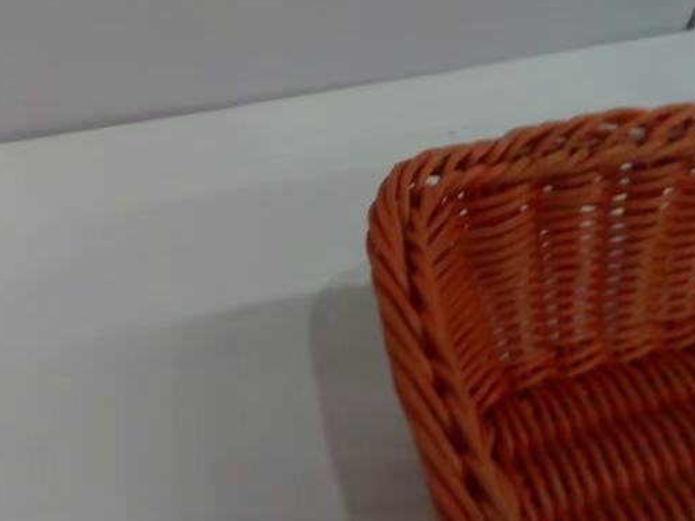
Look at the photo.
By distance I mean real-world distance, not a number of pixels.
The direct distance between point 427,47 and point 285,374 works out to 20.1 centimeters.
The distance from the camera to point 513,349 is 37.0 centimeters.
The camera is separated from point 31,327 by 38.0 centimeters.
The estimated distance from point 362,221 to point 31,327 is 16.5 centimeters.
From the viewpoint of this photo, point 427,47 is 46.2 centimeters away.
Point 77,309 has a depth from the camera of 38.8 centimeters.
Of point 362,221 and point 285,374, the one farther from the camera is point 362,221.
